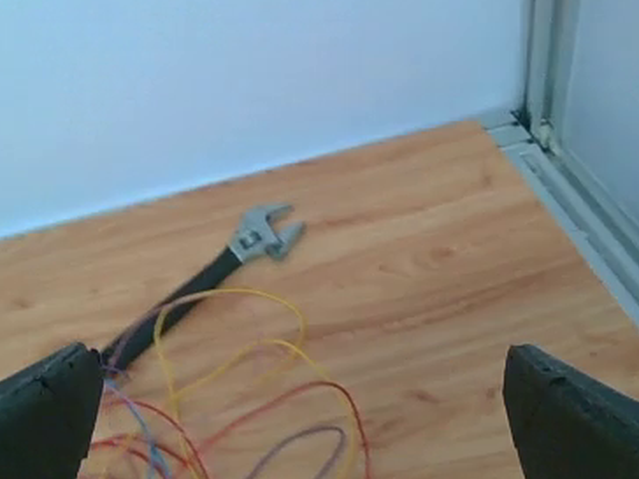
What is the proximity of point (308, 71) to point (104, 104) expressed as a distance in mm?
169

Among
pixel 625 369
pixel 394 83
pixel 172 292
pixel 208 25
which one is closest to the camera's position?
pixel 625 369

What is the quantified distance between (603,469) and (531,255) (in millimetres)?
385

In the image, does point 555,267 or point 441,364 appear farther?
point 555,267

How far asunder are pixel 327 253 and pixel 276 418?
0.471 feet

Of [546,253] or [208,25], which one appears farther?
[208,25]

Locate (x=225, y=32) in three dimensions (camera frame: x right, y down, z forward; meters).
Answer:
(-0.073, -0.161, 0.537)

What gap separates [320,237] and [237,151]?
0.14 m

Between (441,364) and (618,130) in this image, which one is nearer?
(441,364)

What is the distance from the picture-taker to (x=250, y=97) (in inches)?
22.74

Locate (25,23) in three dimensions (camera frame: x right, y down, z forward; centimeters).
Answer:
(-21.4, -15.7, 49.8)

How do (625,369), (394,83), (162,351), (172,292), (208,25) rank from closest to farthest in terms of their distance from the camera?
(625,369) → (162,351) → (172,292) → (208,25) → (394,83)

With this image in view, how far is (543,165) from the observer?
577 millimetres

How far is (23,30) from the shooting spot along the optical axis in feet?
1.64

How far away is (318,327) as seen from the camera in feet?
1.49

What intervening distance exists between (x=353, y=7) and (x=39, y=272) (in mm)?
326

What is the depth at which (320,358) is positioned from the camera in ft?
1.42

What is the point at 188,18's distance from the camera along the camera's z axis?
52.4 centimetres

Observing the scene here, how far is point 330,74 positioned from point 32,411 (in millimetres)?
503

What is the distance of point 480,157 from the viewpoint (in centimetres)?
56.5

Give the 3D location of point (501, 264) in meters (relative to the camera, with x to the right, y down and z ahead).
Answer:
(0.125, 0.017, 0.473)

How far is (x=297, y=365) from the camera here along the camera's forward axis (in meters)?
0.43

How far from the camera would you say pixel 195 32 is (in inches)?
20.93
